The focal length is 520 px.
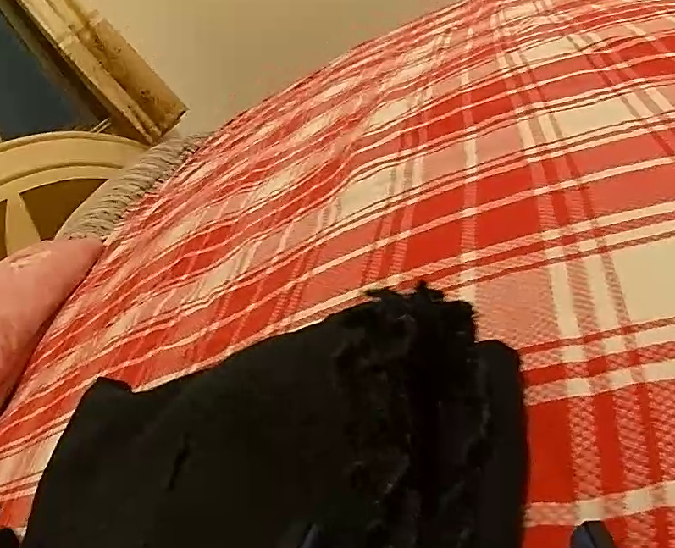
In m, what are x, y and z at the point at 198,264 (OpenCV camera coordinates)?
(-0.143, -0.014, 0.526)

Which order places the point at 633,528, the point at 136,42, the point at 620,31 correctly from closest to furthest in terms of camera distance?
the point at 633,528
the point at 620,31
the point at 136,42

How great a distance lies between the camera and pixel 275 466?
14.6cm

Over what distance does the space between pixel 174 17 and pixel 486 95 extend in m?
1.802

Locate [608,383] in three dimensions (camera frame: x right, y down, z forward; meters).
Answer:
(0.080, 0.030, 0.136)

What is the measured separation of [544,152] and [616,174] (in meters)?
0.061

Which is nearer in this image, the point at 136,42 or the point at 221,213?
the point at 221,213

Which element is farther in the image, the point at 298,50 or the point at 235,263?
the point at 298,50

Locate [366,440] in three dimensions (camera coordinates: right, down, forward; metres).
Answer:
(0.007, 0.041, 0.126)

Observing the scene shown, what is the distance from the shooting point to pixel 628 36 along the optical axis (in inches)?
14.28

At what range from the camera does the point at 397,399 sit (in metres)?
0.127

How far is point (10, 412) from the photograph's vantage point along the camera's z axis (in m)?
0.689

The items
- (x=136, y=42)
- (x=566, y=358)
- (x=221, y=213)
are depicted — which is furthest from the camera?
(x=136, y=42)

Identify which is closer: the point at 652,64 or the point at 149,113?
the point at 652,64

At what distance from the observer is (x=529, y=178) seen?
0.847 ft

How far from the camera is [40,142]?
4.940 ft

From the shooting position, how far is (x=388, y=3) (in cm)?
173.1

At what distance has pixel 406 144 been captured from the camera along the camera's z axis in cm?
40.3

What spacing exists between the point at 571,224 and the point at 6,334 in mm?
925

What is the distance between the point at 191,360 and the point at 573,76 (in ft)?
1.123

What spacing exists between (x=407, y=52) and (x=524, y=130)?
0.558 meters

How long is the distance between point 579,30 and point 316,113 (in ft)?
1.434

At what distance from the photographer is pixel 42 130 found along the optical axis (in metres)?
1.655
